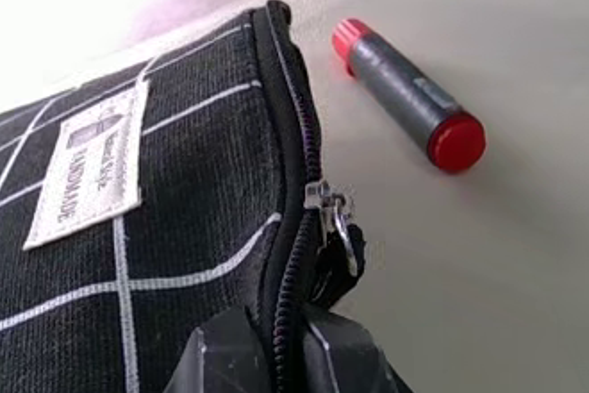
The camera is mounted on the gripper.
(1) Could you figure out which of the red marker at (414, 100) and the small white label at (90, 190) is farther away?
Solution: That's the red marker.
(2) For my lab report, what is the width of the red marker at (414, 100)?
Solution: I'd put it at 0.014 m.
